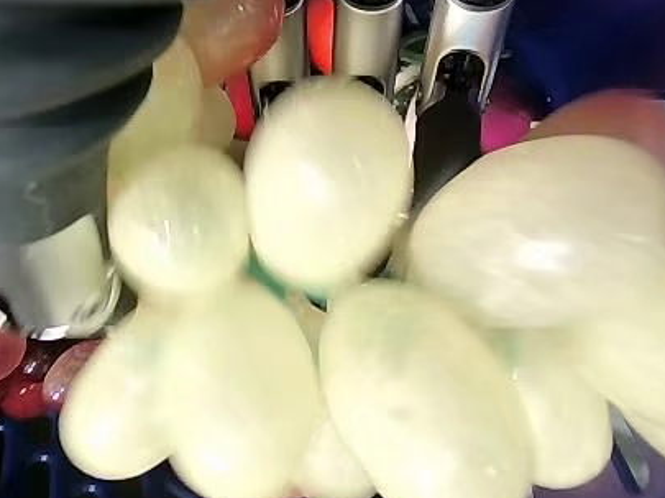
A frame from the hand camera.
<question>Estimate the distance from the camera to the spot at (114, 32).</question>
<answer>around 0.048 m</answer>
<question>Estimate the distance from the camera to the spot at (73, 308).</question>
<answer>around 0.072 m</answer>
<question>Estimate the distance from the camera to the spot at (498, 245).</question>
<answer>around 0.069 m</answer>
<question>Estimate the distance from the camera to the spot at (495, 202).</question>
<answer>around 0.070 m</answer>
